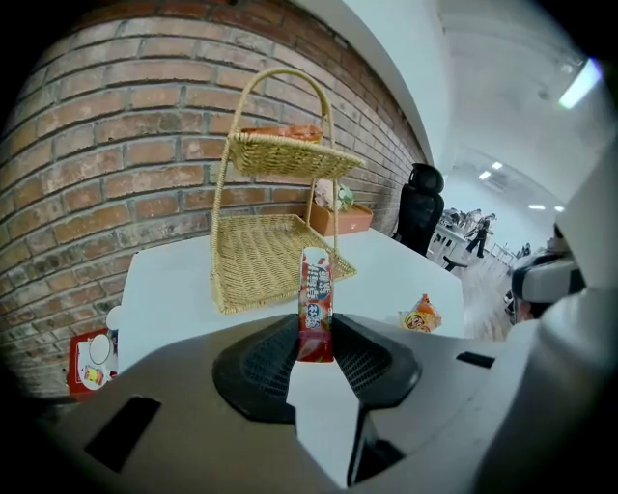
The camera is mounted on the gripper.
Ranking point [400, 163] and the two-tier wicker basket near [275, 254] by distance from the camera, which comes out farther? Tell me briefly.
=> Probably point [400, 163].
I want to know how far point [379, 263] is from the camera. Answer in a sentence.
=> I'd estimate 38.9cm.
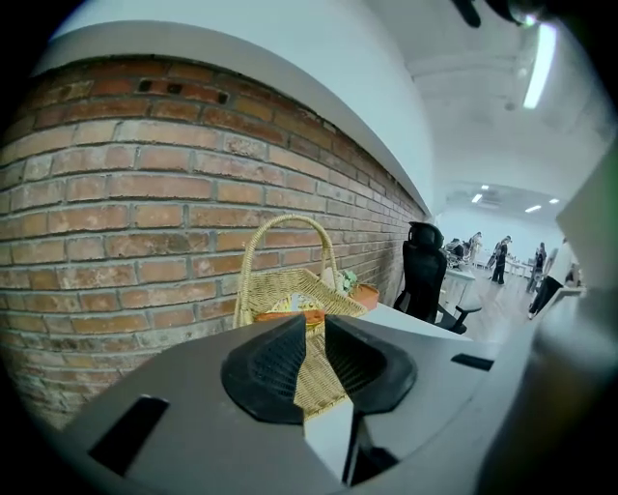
Ranking the basket near [289, 280] and point [416, 197] by distance from the camera, which comes out farther? Tell me briefly.
=> Probably point [416, 197].
I want to know how far point [362, 233] is from the camera. Answer in a sentence.
=> I'd estimate 73.7cm.
